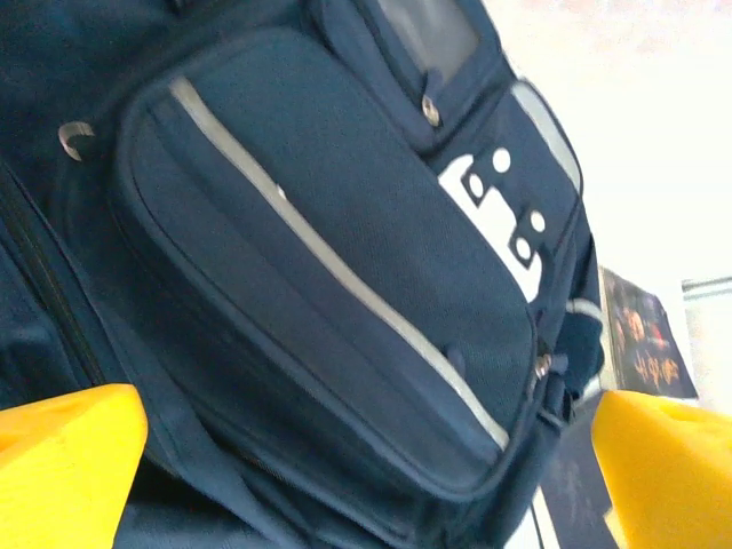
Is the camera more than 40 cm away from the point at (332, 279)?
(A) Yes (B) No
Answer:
(B)
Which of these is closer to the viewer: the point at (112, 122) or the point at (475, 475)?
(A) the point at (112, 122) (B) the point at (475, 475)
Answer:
(A)
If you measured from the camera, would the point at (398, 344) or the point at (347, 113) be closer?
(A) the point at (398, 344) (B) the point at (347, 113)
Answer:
(A)
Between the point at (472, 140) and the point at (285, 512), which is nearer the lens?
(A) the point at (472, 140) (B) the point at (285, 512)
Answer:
(B)
